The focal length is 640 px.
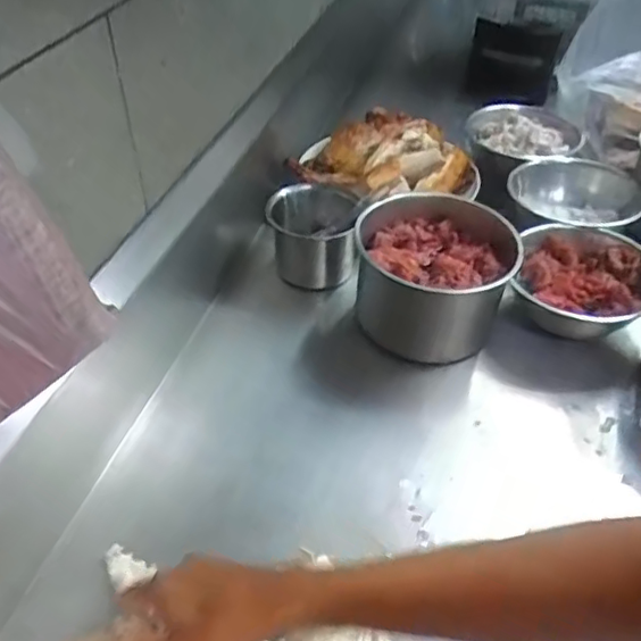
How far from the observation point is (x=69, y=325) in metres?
0.33

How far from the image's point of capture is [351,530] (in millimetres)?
560

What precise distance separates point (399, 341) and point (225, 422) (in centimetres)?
19.9

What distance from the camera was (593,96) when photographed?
3.002ft

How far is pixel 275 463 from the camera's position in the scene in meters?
0.61

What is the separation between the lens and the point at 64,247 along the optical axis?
0.32 metres

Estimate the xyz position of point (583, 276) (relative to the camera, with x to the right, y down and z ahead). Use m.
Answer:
(0.293, -0.049, 0.720)

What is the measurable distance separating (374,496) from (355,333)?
20.6cm

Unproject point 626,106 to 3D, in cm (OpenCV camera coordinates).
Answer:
(43.5, -30.5, 91.8)

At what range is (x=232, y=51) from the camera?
32.07 inches

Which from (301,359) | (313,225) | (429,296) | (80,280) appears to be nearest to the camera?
(80,280)

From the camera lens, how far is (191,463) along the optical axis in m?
0.63

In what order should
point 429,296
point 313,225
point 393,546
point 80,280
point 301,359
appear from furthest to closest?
point 313,225, point 301,359, point 429,296, point 393,546, point 80,280

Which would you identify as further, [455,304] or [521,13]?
[521,13]

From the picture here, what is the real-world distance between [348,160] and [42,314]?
649mm

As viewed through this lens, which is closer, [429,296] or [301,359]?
[429,296]

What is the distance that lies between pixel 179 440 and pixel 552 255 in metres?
0.47

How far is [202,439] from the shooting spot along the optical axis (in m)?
0.64

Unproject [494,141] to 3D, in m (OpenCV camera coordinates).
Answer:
(0.251, -0.257, 0.927)

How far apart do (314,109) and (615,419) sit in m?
1.15

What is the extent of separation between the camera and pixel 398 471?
0.60m

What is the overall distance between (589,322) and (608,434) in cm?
11.2

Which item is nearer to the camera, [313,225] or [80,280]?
[80,280]
